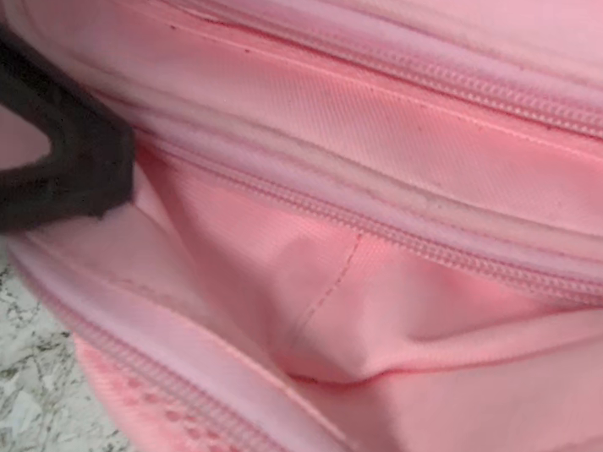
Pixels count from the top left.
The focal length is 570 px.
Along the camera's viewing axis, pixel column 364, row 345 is 4.4 inches out.
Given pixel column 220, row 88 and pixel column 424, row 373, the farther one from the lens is pixel column 220, row 88.
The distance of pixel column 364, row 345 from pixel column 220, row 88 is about 2.4 inches.
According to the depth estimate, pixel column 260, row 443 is 3.9 inches from the camera.
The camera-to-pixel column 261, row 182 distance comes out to 5.0 inches.
